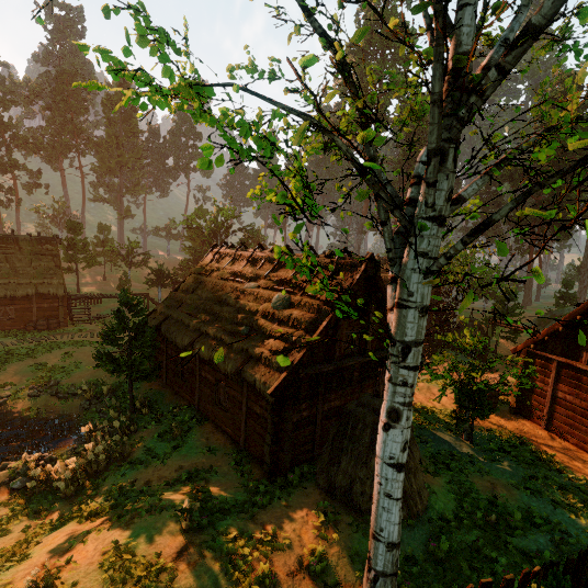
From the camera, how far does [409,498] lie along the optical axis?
1004 cm

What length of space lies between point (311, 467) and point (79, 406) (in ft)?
45.3

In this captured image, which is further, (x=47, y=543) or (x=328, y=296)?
(x=47, y=543)

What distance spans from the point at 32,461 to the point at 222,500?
28.6ft

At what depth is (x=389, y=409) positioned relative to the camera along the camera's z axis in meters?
6.12

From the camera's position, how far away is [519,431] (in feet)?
56.7

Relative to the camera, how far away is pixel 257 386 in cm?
1238

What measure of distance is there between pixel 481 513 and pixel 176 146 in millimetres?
74360

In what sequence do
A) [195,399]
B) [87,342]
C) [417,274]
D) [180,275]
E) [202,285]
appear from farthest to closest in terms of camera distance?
[180,275] → [87,342] → [202,285] → [195,399] → [417,274]

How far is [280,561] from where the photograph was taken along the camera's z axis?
8.05m

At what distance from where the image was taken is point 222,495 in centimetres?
985

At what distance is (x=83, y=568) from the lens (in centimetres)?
737

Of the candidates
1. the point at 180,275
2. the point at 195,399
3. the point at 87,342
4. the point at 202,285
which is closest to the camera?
the point at 195,399

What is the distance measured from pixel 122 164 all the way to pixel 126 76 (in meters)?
67.3

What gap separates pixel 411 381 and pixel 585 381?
594 inches

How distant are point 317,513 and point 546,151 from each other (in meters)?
9.79

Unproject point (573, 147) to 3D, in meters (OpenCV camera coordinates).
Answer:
(1.62, -0.85, 2.11)

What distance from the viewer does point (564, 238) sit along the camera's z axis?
182 ft

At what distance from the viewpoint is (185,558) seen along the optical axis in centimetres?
775

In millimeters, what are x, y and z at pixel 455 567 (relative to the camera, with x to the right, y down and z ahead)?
(4140, 7031, 8941)

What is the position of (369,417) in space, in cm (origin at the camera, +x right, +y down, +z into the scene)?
(225, 372, 1051)

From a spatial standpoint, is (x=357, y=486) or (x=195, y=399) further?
(x=195, y=399)

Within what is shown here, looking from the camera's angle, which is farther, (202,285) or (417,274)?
(202,285)
